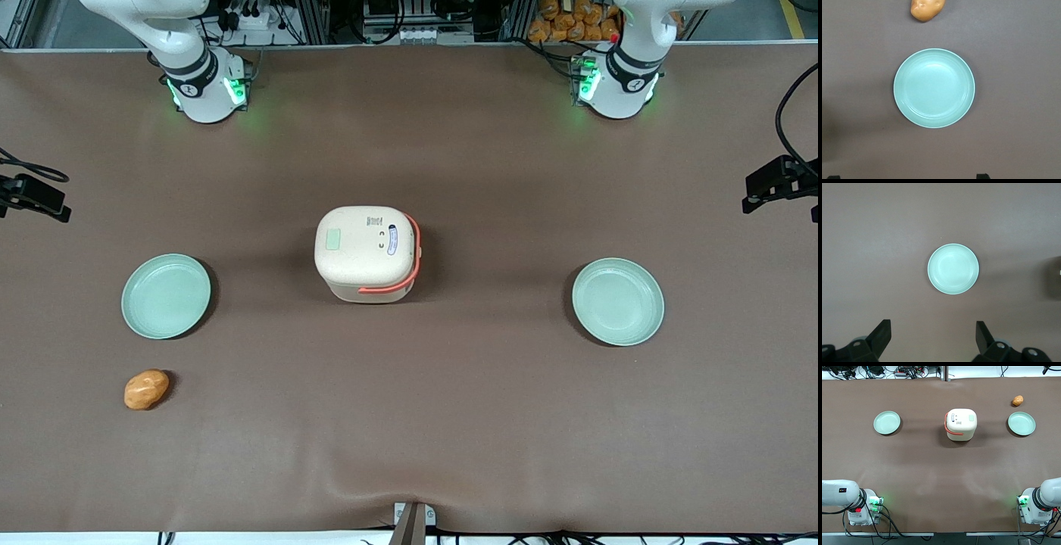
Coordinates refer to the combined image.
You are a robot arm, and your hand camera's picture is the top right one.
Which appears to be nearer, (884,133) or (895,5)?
(895,5)

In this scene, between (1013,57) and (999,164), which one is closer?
(1013,57)

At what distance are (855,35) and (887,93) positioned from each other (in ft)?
0.540

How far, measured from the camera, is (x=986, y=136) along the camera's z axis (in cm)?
61.6

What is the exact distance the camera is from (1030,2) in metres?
0.567

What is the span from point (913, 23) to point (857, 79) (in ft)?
0.647

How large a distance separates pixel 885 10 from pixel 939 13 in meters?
0.130

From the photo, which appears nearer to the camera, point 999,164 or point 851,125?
point 851,125

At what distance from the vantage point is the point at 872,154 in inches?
23.73

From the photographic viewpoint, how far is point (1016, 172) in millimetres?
640

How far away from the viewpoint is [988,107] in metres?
0.603

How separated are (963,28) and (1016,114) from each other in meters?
0.263

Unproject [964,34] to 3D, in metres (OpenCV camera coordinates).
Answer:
(0.056, -0.135, 0.568)

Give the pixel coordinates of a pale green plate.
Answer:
[934, 88]

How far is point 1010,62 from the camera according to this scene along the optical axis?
0.588 m

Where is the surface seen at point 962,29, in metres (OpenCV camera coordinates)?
(0.050, -0.146, 0.566)

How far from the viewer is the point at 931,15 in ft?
1.702

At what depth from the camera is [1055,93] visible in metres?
0.610
